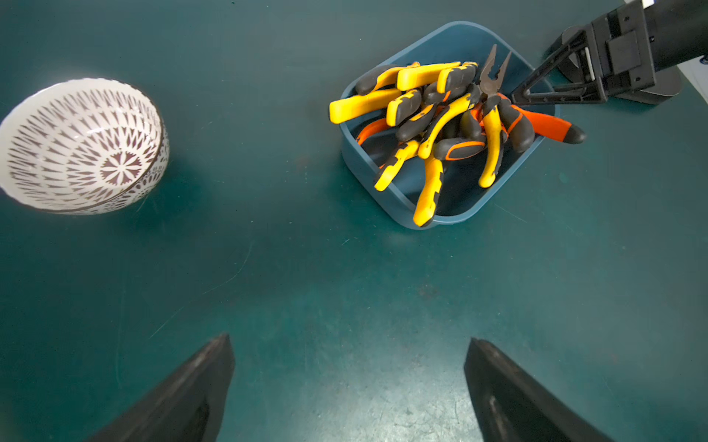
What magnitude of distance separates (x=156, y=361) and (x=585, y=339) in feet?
1.353

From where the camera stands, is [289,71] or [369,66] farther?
[369,66]

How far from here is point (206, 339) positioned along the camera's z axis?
212mm

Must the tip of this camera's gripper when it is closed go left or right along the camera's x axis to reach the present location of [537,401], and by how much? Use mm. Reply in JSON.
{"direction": "right", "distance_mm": 48}

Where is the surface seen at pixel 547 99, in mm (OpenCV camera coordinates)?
(188, -102, 236)

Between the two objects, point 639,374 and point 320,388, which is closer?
point 320,388

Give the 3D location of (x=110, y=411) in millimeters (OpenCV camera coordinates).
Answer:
(-183, 142, 189)

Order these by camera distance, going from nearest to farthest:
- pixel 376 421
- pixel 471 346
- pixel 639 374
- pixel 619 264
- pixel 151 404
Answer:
1. pixel 151 404
2. pixel 471 346
3. pixel 376 421
4. pixel 639 374
5. pixel 619 264

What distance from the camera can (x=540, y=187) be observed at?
0.317 meters

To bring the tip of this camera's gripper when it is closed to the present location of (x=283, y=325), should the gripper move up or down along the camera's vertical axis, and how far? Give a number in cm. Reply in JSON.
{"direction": "down", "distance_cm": 4.4}

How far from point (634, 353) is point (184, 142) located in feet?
1.724

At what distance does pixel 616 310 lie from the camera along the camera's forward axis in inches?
10.93

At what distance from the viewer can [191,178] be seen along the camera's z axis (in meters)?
0.254

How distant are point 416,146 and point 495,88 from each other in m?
0.108

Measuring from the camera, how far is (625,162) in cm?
35.4

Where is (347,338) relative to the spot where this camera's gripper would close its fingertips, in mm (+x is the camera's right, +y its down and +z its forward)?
(-2, 58, 133)

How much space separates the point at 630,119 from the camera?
385mm

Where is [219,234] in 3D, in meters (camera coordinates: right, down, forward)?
(-0.127, 0.019, 0.241)

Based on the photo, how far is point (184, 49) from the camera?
30.4 centimetres

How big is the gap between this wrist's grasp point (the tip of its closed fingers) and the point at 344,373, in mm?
149

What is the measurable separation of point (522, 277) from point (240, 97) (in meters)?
0.375

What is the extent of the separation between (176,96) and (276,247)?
0.204 meters

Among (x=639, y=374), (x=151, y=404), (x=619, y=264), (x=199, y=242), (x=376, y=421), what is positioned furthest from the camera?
(x=619, y=264)

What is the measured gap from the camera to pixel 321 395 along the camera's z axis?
0.212 m

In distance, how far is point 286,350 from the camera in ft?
0.716

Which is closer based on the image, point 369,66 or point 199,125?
point 199,125

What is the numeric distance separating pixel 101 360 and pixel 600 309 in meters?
0.484
